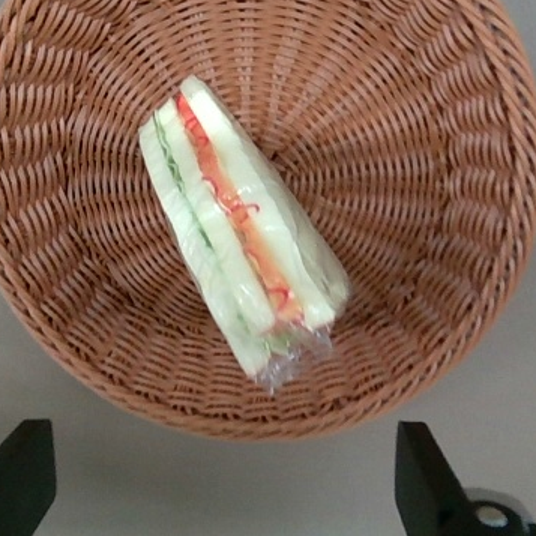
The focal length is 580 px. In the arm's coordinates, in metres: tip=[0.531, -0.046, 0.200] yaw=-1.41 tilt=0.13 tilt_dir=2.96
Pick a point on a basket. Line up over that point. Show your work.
Basket: pixel (361, 48)
Where the gripper would land: (250, 316)
Gap right in the image ≈ 0.054 m
Gap up in the image ≈ 0.107 m
Image right, in the arm's axes = (cos(yaw), sin(yaw)) = (cos(-1.41), sin(-1.41)) = (0.160, -0.987)
Image up, in the arm's axes = (-sin(yaw), cos(yaw)) = (0.987, 0.160)
Move = gap right · image right + gap up · image up = 0.054 · (0.160, -0.987) + 0.107 · (0.987, 0.160) = (0.114, -0.036) m
New position = tip + move = (0.531, -0.046) + (0.114, -0.036) = (0.645, -0.082) m
Length of the move = √(0.114² + (-0.036)²) = 0.120 m
Lined up already (within 0.02 m)? 0.120 ≥ 0.02, so no
